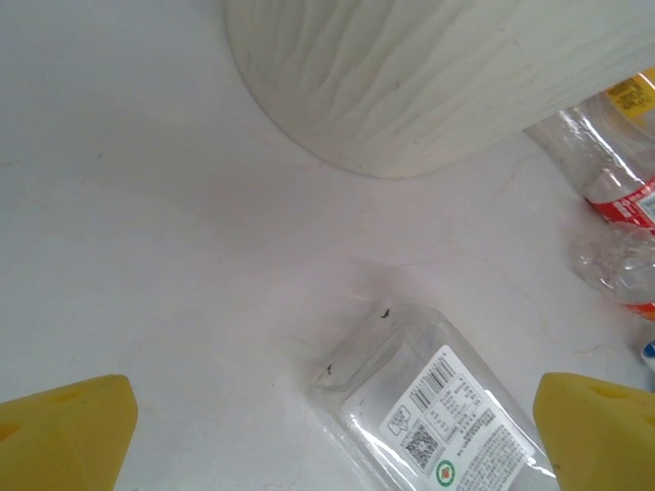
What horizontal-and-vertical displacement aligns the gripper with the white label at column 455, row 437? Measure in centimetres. 6.7 centimetres right / 11.5 centimetres down
